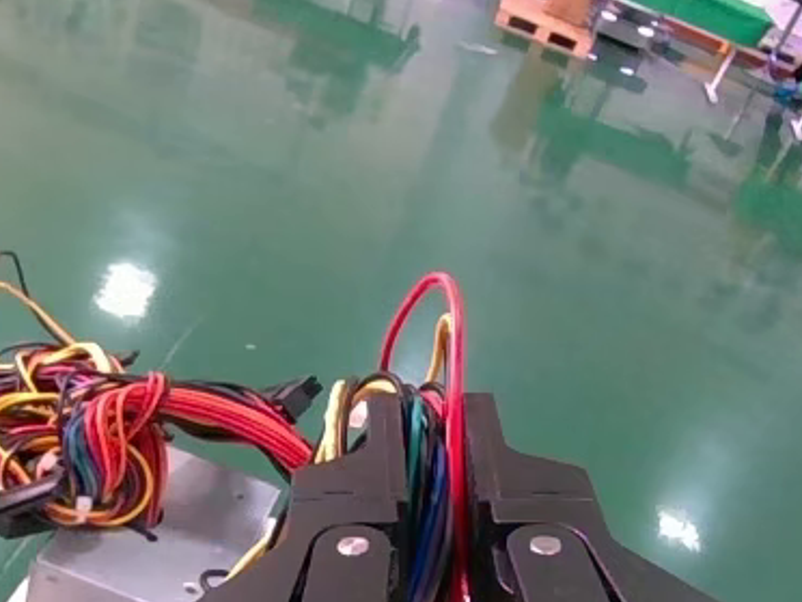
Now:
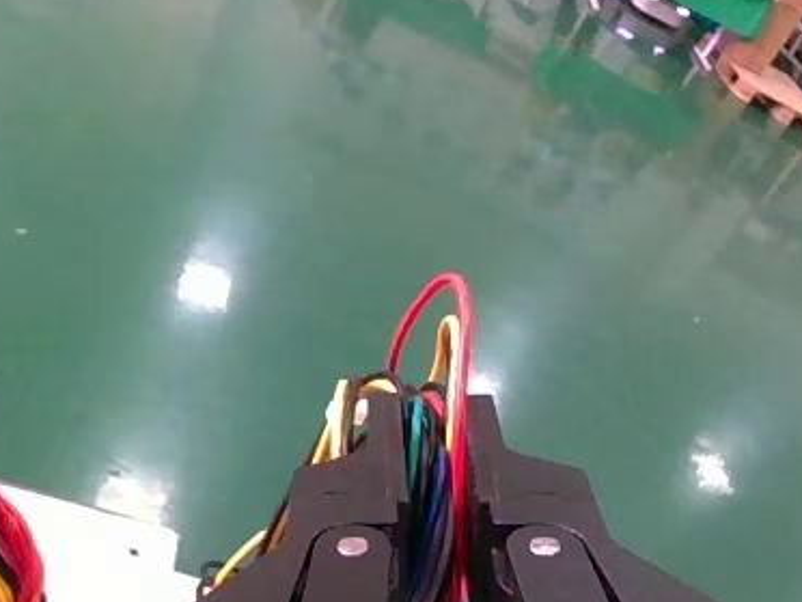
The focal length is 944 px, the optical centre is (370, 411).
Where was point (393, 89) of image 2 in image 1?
[593, 221]
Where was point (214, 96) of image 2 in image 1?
[424, 229]
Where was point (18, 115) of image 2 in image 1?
[252, 248]
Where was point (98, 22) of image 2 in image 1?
[322, 168]
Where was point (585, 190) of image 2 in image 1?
[792, 316]
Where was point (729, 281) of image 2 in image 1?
out of view
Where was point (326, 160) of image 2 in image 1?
[528, 287]
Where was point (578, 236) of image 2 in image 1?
[785, 360]
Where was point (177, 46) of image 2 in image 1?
[392, 186]
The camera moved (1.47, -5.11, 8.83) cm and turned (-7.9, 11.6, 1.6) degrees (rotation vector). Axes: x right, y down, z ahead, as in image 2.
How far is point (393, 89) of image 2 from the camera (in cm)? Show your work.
Match in image 1: (593, 221)
Lens distortion: small
Without the rotation = (593, 221) rotated by (7.9, -11.6, -1.6) degrees = (395, 84)
Shift in y = 84 - 89 = -5 px, too small to triangulate
Estimated depth ≈ 333.4 cm
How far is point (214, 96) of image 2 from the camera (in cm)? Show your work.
Match in image 1: (424, 229)
Lens distortion: small
Without the rotation = (424, 229) rotated by (7.9, -11.6, -1.6) degrees = (223, 88)
Shift in x = 223 - 214 = 9 px, too small to triangulate
Estimated depth ≈ 272.5 cm
